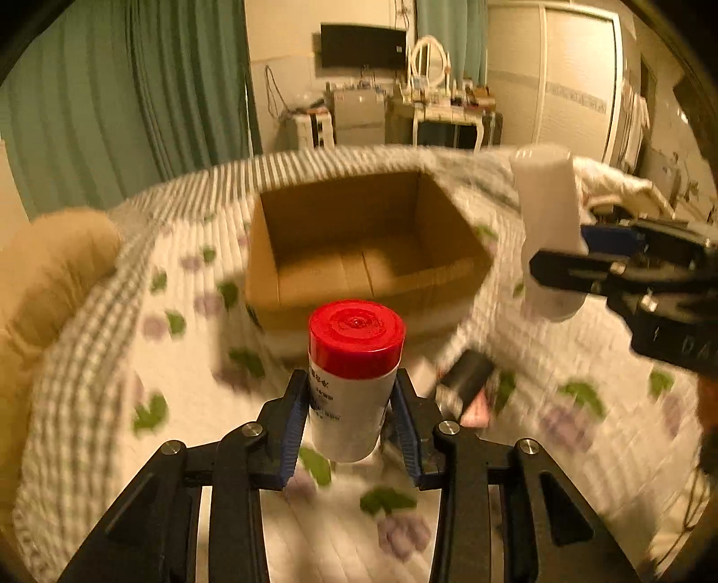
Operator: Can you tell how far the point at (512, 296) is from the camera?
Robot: Around 27.6 centimeters.
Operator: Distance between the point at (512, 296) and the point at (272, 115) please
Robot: Best guess: 230.9 centimeters.
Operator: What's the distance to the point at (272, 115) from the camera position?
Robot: Somewhere near 178.9 centimeters.
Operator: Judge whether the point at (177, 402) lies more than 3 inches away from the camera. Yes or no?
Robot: Yes.
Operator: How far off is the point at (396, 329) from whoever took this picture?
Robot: Around 9.6 centimeters.
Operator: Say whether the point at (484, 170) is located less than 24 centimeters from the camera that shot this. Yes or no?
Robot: No.
